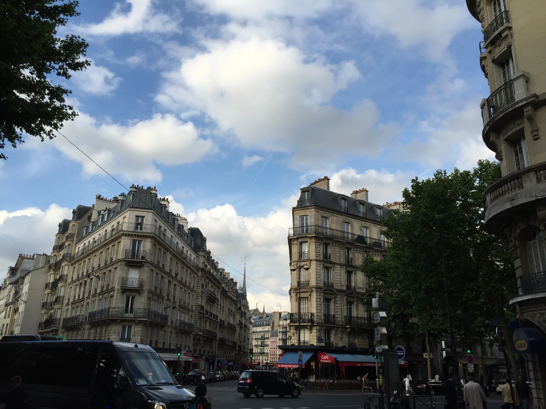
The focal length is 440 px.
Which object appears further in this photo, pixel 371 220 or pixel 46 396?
pixel 371 220

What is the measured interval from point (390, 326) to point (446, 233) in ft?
72.5

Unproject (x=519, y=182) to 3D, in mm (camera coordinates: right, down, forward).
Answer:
(7424, -658, 13195)

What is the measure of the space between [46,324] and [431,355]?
4472 centimetres

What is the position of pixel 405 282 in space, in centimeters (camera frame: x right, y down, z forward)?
(778, 458, 2566)

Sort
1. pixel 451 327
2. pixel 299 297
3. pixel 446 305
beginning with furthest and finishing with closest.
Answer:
pixel 299 297 > pixel 446 305 > pixel 451 327

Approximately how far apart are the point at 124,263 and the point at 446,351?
2955 cm

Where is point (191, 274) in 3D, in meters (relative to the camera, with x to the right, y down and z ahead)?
(-10.54, 9.01, 56.41)

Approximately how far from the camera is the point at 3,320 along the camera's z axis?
228 ft

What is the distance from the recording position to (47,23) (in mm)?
10180

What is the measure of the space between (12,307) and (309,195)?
50952 millimetres

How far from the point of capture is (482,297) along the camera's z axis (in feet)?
78.3

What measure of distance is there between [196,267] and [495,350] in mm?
43359

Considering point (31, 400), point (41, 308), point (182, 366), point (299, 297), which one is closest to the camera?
point (31, 400)

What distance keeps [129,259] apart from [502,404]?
3052 cm

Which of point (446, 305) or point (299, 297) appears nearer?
point (446, 305)

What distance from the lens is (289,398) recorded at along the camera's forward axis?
2417 cm

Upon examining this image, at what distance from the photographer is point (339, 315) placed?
133 ft

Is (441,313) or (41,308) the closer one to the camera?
(441,313)

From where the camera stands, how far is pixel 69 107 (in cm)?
1175

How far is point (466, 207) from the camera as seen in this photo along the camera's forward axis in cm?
2467

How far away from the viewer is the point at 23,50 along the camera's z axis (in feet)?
32.2

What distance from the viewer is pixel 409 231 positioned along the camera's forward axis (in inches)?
1014
